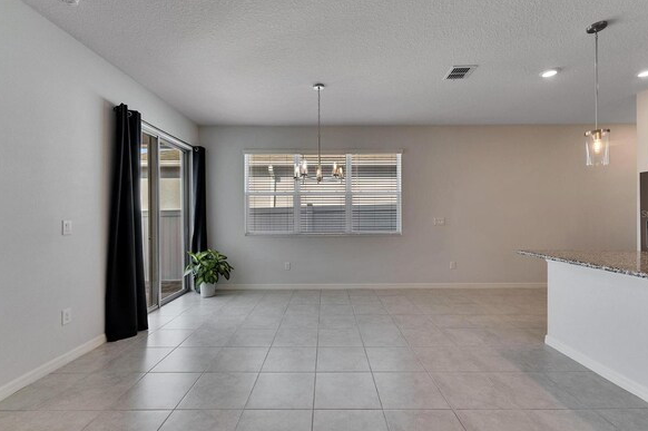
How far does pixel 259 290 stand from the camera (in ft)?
17.9

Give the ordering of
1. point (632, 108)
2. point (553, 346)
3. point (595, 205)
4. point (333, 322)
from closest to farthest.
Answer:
point (553, 346) < point (333, 322) < point (632, 108) < point (595, 205)

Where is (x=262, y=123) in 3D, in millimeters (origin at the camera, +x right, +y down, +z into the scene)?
(-1030, -1543, 5335)

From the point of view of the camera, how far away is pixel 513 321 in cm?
385

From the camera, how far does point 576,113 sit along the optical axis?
4.84 metres

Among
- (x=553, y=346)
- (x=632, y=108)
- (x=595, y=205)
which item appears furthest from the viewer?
(x=595, y=205)

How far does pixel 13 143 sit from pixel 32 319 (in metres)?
1.32

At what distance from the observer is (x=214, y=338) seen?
3363 millimetres

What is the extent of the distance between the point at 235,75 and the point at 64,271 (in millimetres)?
2486

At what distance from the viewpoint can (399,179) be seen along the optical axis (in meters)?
5.55

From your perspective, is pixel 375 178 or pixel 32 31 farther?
pixel 375 178

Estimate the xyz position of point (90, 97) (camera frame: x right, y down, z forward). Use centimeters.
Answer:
(-224, -113, 307)

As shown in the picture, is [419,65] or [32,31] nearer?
[32,31]

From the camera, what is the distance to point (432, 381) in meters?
2.46

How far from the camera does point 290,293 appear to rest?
524cm

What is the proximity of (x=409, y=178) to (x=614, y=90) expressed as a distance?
9.17 feet

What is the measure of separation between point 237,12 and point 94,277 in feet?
9.03

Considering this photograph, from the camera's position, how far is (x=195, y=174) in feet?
17.2

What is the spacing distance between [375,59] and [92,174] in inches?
117

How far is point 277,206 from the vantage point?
5.58 metres

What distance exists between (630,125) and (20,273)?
328 inches

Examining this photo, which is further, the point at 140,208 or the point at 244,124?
the point at 244,124

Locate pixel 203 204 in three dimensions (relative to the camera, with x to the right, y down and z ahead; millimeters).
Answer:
(-1996, -186, 5299)
